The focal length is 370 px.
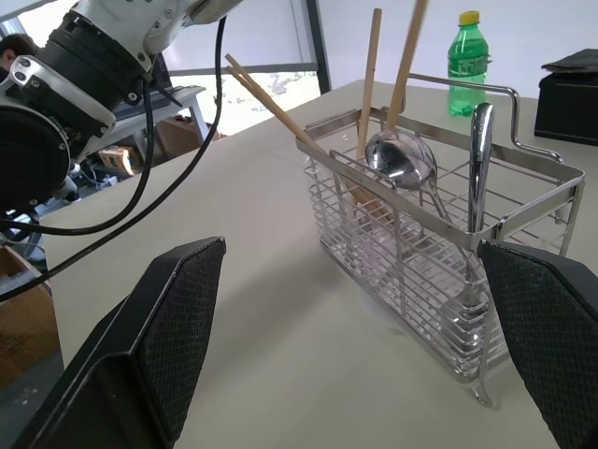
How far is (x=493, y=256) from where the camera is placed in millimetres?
93

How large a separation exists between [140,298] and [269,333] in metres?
0.280

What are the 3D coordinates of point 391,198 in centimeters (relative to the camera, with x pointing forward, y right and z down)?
(22.4, 5.9, -1.6)

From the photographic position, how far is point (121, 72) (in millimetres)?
243

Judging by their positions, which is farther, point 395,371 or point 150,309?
point 395,371

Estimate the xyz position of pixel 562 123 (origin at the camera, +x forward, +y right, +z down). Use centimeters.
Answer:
(48.6, 35.8, -13.4)

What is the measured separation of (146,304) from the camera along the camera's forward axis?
2.56 inches

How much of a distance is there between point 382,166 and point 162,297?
21.7cm

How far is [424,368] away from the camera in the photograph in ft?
0.895

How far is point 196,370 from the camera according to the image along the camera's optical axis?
78 mm

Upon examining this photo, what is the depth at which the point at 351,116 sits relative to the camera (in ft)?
1.107

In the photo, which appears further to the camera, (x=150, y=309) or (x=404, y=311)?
(x=404, y=311)

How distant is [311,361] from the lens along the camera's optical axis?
0.986 feet

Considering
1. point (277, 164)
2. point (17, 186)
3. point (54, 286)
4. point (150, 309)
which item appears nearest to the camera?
point (150, 309)

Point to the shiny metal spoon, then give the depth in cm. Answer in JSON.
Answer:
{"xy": [400, 160], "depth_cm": 25.2}

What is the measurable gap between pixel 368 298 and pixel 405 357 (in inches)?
2.74

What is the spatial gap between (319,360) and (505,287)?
9.24 inches

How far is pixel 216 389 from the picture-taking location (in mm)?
298
